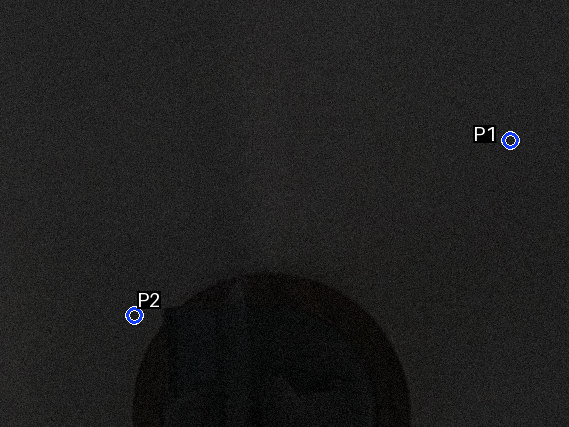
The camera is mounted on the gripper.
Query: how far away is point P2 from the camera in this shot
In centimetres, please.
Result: About 27.4 centimetres.
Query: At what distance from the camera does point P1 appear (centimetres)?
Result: About 30.0 centimetres.
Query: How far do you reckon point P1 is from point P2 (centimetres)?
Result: About 14.9 centimetres.
